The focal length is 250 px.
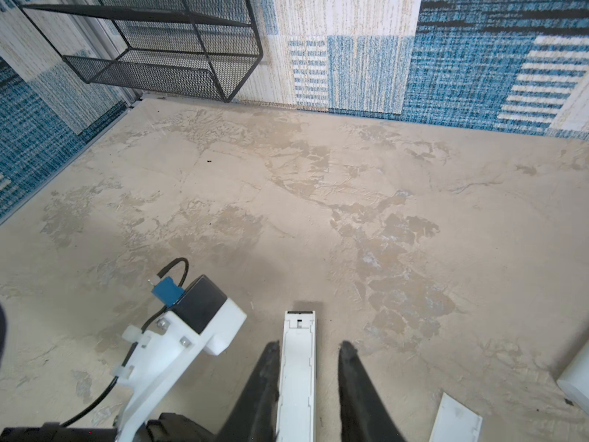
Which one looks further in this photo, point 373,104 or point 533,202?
point 373,104

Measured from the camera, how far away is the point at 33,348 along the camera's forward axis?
11.63 inches

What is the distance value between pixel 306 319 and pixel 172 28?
545mm

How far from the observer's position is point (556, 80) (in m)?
0.304

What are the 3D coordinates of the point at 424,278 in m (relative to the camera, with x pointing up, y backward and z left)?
(-0.057, -0.255, -0.138)

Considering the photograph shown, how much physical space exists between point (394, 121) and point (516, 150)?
0.171 meters

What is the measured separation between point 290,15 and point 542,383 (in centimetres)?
50.9

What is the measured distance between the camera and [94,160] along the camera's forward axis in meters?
0.481

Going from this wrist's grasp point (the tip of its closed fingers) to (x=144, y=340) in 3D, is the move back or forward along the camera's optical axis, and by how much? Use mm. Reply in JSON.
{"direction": "forward", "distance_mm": 72}

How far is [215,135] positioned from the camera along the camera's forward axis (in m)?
0.461

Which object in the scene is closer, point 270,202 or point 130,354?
point 130,354

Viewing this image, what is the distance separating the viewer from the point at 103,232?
0.374 meters

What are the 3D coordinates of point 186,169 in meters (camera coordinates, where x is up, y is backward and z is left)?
(0.080, -0.421, 0.177)

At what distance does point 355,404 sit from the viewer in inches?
2.58

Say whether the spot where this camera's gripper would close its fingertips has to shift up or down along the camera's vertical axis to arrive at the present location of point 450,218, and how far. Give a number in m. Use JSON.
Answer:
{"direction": "up", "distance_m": 0.052}

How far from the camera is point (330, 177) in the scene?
0.355m

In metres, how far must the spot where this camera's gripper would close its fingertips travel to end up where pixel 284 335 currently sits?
0.147

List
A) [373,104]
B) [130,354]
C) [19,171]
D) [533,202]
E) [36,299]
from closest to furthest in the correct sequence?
[130,354] < [533,202] < [36,299] < [373,104] < [19,171]

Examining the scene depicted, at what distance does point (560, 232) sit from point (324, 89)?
0.384 m

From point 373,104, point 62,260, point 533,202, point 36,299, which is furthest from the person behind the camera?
point 373,104

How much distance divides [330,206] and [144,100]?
0.527m

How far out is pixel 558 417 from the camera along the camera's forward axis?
181 mm

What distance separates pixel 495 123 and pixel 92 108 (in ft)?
2.645

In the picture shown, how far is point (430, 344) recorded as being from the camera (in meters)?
0.222

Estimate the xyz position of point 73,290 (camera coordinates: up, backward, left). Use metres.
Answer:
(-0.081, -0.329, 0.276)

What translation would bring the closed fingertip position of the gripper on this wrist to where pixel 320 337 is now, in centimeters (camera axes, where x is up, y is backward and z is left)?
(-5.7, -14.9, -2.2)

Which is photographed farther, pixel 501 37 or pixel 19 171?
pixel 19 171
